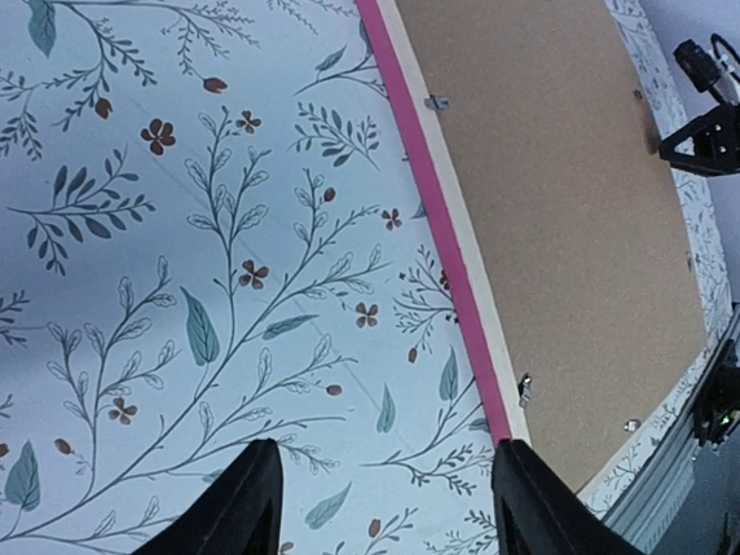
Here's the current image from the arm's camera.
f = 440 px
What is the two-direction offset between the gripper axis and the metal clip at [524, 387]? Right by 8.6 cm, down by 10.9 cm.
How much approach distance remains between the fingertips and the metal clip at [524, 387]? About 13.2 cm.
